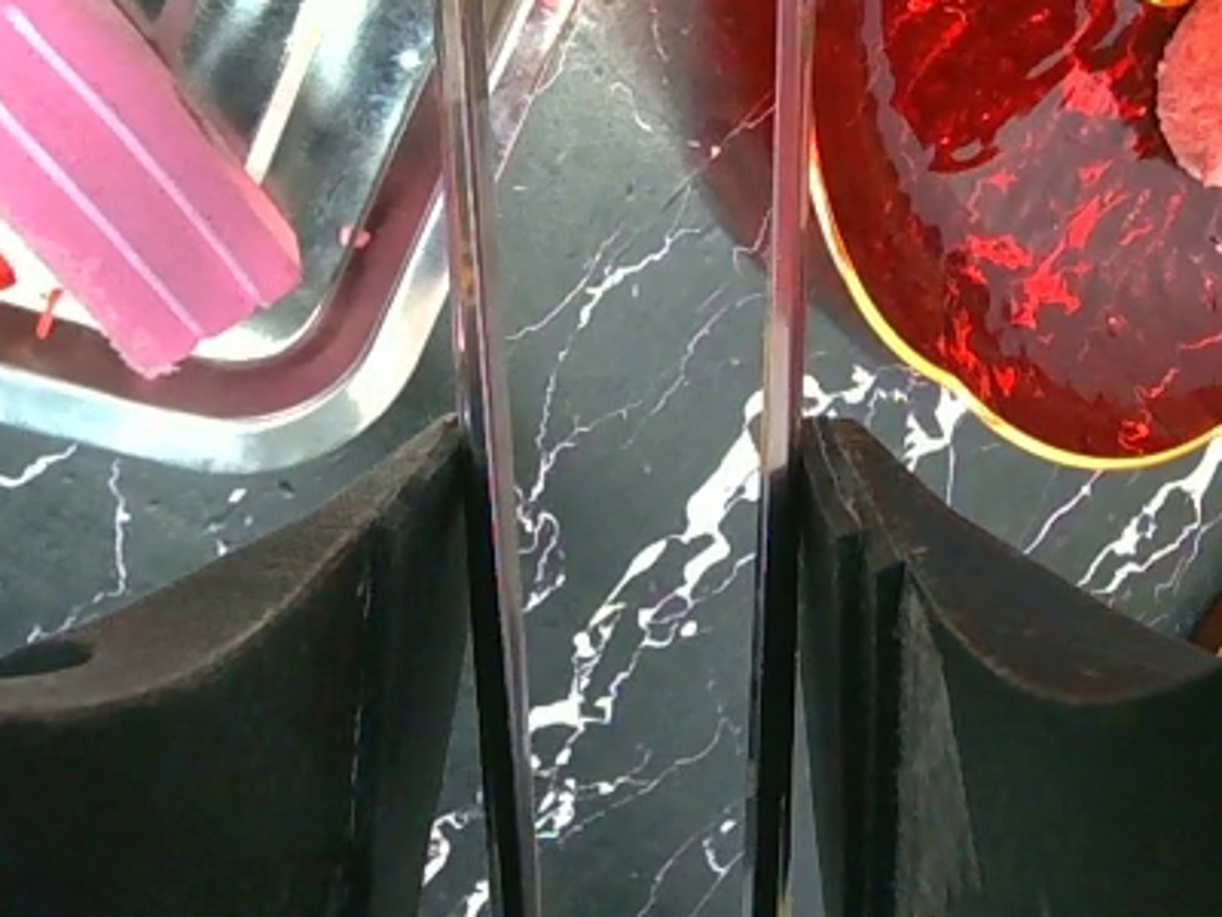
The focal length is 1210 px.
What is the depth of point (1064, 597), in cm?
8.8
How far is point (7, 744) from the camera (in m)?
0.044
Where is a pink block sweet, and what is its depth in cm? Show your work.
Pixel: (38, 93)
Edge pixels: (19, 233), (181, 98)
Span in pixels = √((181 − 19)² + (233 − 98)²) = 211 px
Real span ≈ 3.4 cm
Distance = focal length × real span ÷ span in pixels = 1210 × 3.4 ÷ 211 = 19.5 cm
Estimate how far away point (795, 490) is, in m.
0.138
